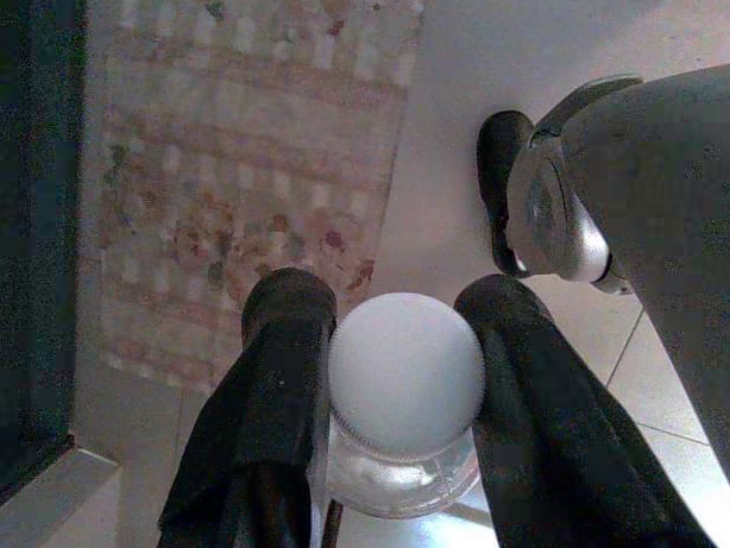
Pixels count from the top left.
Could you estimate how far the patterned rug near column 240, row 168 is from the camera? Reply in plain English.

Measured from the camera, the patterned rug near column 240, row 168 is 0.633 metres away.

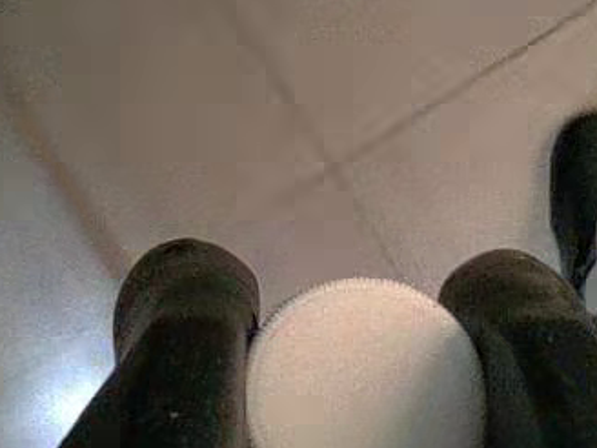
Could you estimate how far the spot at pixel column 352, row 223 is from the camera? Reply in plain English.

Measured from the camera, the spot at pixel column 352, row 223 is 0.653 metres away.

